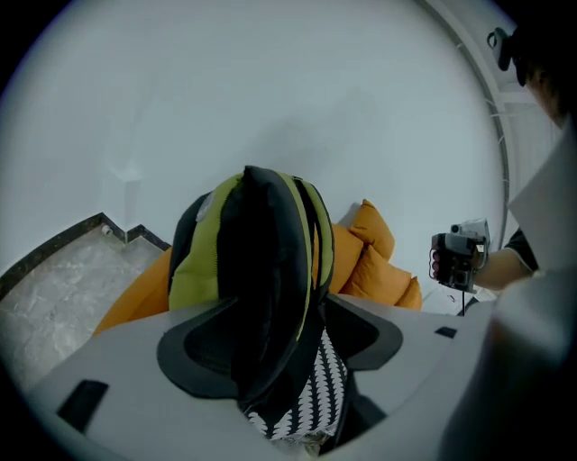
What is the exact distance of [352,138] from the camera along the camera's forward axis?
478mm

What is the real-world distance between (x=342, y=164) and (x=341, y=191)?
0.118 m

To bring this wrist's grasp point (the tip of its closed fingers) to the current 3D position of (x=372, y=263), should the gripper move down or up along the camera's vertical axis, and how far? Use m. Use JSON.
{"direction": "down", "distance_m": 0.095}

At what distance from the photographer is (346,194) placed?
57.2cm

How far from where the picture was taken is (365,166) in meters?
0.529

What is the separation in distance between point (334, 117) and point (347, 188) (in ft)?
1.014

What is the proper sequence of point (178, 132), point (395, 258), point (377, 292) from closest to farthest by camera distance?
1. point (178, 132)
2. point (377, 292)
3. point (395, 258)

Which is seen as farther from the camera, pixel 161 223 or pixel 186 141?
pixel 161 223

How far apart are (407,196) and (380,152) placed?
300mm

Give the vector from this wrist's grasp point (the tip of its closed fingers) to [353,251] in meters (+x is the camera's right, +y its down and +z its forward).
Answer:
(0.271, 0.038, 0.418)

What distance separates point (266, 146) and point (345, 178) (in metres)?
0.362

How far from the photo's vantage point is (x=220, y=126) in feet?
1.397

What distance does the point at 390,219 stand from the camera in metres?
0.620

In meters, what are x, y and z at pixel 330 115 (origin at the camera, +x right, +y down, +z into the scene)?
(0.176, -0.461, 0.438)

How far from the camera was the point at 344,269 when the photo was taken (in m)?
0.523

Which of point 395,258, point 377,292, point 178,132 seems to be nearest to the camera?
point 178,132

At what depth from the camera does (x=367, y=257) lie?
1.740ft

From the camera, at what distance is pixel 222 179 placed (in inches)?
20.42

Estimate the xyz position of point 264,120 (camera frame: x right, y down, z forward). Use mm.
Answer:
(-85, -423, 436)

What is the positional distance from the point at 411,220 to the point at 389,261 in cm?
28.7

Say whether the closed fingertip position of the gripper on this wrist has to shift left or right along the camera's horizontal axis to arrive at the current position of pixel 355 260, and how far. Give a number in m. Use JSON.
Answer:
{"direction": "right", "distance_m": 0.284}

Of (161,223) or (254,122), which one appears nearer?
(254,122)

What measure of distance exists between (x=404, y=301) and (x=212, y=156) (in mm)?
1221

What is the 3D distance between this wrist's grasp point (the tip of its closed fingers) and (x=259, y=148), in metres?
0.541

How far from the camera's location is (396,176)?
54.4 centimetres

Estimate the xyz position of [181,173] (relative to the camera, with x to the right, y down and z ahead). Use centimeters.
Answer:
(-46.1, -24.9, 48.5)
